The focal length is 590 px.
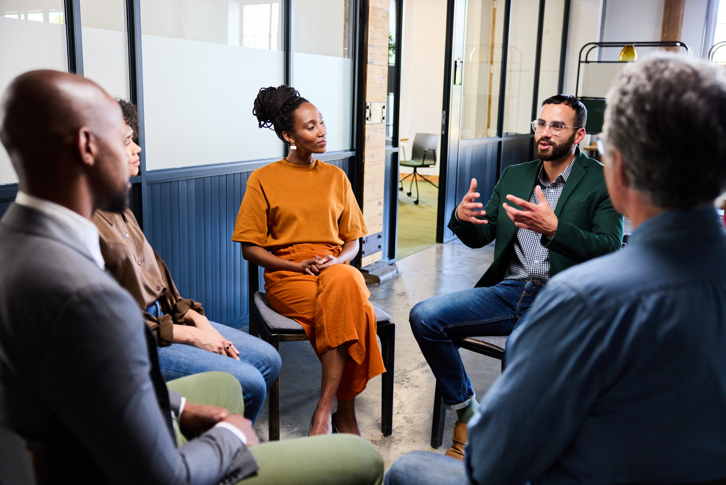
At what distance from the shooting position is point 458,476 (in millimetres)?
1055

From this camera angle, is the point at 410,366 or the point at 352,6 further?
the point at 352,6

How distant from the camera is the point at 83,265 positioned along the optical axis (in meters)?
0.79

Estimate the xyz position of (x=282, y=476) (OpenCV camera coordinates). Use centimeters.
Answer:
(-14, 41, 104)

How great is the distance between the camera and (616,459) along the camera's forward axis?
0.75 meters

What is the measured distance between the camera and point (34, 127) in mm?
828

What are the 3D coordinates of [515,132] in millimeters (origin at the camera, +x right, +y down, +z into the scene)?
(1694, -1220, 6566)

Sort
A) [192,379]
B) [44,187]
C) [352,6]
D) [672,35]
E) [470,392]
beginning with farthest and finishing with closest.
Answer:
[672,35], [352,6], [470,392], [192,379], [44,187]

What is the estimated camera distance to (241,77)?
2.99 metres

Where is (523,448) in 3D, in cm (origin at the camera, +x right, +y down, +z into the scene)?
(21, 27, 78)

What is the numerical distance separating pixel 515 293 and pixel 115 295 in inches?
63.5

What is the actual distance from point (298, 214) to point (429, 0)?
24.9 ft

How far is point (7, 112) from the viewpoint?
2.77 ft

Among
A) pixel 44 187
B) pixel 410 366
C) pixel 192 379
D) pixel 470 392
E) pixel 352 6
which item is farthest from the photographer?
pixel 352 6

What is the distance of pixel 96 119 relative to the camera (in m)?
0.87

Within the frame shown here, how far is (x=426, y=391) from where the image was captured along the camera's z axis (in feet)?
8.33

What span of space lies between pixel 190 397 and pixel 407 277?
300cm

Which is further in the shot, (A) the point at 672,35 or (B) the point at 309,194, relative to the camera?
(A) the point at 672,35

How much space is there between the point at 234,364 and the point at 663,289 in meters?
1.22

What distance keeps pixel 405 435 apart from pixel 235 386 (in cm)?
96

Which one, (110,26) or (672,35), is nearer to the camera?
(110,26)

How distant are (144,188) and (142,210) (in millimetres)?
92

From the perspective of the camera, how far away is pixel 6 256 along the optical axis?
0.80 m
